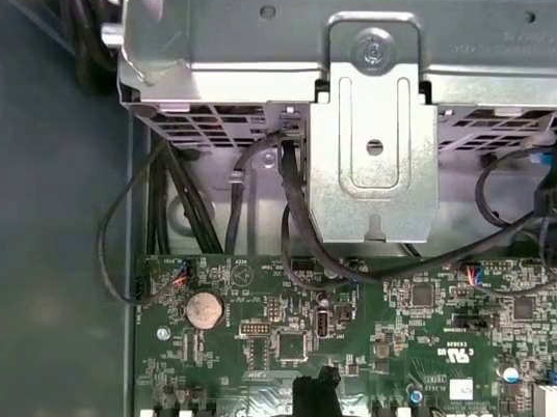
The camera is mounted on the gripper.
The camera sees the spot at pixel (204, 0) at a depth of 6.3 inches.
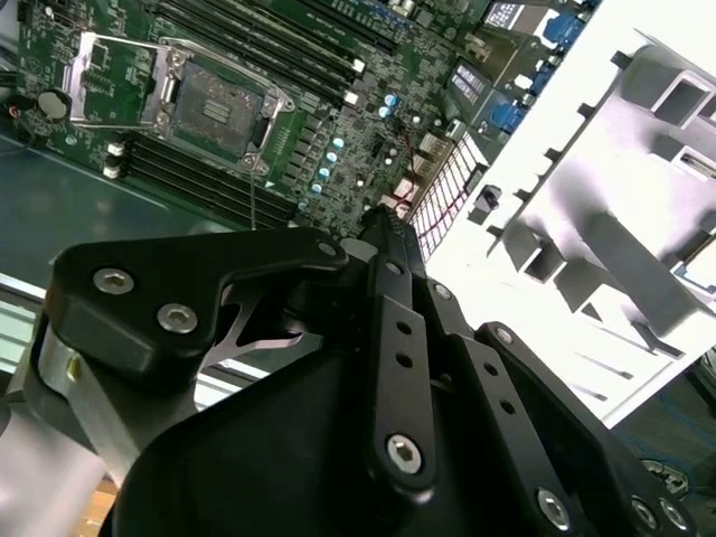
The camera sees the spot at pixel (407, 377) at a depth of 3.2 inches.
